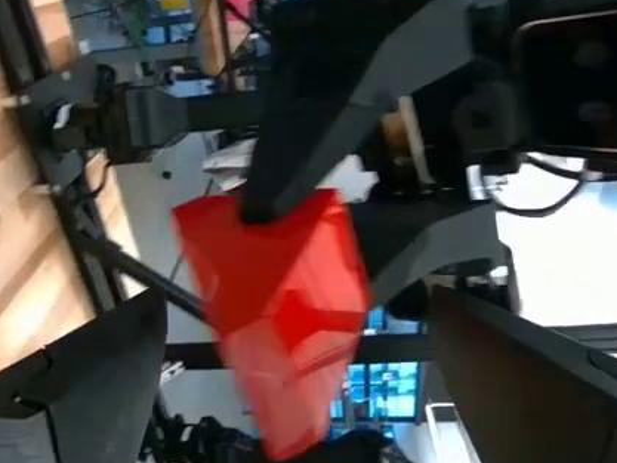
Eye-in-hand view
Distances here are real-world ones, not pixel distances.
### What is the direct line distance between pixel (579,355) and pixel (323,228)?
Just about 5 centimetres.

### From where this photo was taken, how far away is pixel (446,429)?
It's roughly 593 centimetres from the lens.

### So how far away from us is pixel (375,212) in this picture?
That's 17 centimetres.

### Camera distance of pixel (579,355)?
Close to 8 centimetres.

### What's the distance to pixel (318,53) from the camera position?
14 centimetres.

### distance camera pixel (123,314)
Depth: 9 centimetres.

### Using depth, how far is pixel (123,314) from pixel (375,212)?
Looks like 10 centimetres.

